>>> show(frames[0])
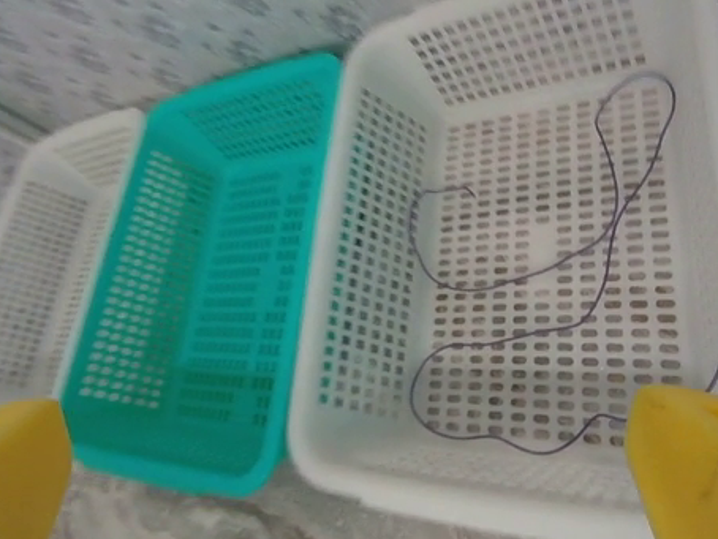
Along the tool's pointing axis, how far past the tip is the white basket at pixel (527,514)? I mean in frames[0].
Around 13.1 centimeters
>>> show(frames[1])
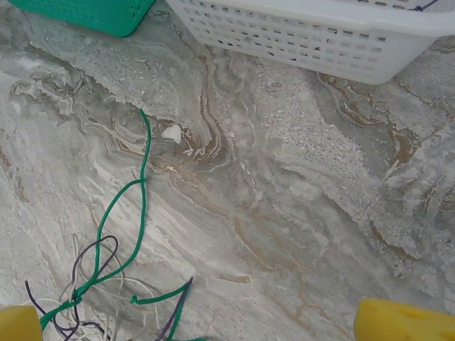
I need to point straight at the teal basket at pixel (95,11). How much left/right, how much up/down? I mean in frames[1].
9.9 centimeters left, 10.4 centimeters up
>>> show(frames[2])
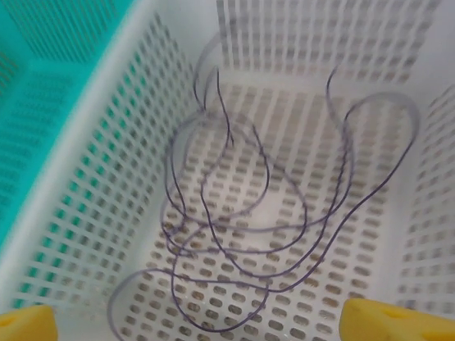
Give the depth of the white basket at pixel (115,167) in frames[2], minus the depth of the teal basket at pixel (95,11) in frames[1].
-6.4 centimeters
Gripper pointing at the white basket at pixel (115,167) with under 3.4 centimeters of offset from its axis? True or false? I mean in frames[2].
False
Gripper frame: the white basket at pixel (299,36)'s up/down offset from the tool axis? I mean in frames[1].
7.9 centimeters up
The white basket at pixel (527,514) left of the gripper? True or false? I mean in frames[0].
False
